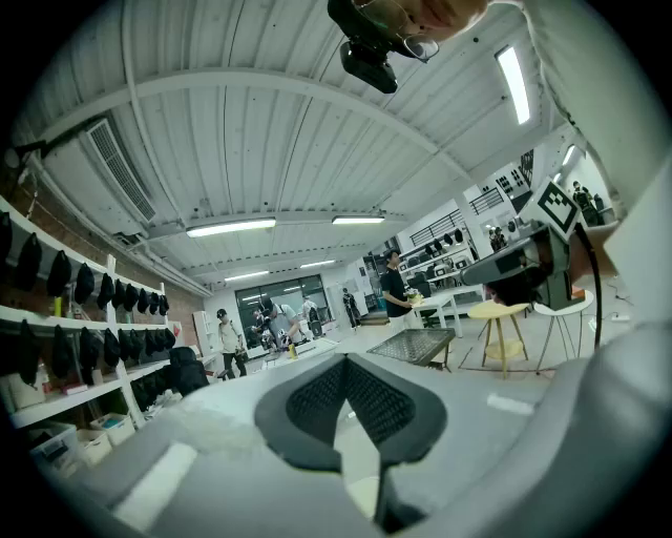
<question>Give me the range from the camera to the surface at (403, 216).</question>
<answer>Maybe 376.7 cm.</answer>
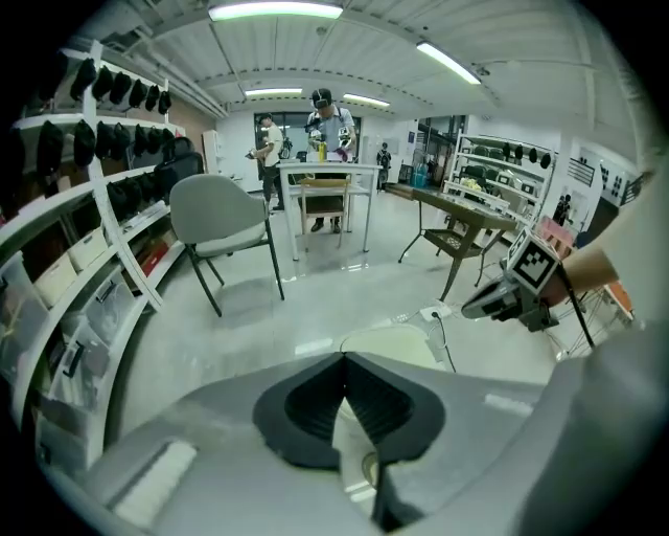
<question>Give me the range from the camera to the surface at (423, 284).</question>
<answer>Maybe 116.0 cm.</answer>
